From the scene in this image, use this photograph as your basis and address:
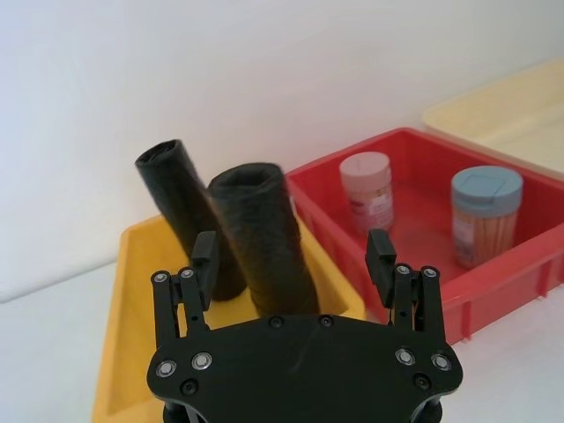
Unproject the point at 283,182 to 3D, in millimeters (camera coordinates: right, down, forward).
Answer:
(1, -18, 204)

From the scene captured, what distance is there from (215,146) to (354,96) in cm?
20.4

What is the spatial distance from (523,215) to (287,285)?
24.6 centimetres

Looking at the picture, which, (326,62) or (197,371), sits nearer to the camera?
(197,371)

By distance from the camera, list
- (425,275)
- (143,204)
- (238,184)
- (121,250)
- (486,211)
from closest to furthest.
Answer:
(425,275) → (238,184) → (486,211) → (121,250) → (143,204)

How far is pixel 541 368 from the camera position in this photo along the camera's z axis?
0.823 feet

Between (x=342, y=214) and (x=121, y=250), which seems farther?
(x=342, y=214)

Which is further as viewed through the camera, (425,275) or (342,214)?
(342,214)

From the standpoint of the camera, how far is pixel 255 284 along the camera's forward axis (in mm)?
232

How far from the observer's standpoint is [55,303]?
16.19 inches

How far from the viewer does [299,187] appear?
1.414 ft

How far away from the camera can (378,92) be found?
19.18 inches

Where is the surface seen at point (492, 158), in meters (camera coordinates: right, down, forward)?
(0.210, -0.054, 0.342)

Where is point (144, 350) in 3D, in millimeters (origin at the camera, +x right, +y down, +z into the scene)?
(-114, 115, 288)

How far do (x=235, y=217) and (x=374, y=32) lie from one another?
37.3cm

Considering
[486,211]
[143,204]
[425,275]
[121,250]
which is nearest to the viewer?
[425,275]

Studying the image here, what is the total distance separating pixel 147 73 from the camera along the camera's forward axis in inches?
14.55

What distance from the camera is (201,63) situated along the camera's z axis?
1.264 ft

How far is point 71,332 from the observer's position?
1.222 ft

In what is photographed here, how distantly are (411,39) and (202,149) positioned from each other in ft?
1.054

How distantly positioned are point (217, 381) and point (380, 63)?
0.472 m

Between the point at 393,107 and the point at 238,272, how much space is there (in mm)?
335

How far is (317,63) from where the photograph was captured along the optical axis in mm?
436
